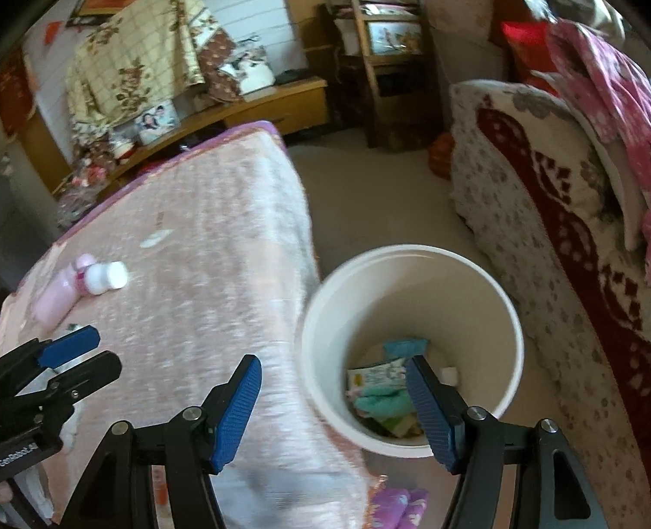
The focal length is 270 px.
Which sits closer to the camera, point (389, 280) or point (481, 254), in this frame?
point (389, 280)
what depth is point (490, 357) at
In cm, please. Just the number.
29.8
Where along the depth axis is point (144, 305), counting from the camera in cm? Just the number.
27.4
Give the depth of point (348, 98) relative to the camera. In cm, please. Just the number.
137.4
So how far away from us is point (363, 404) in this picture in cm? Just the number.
38.8
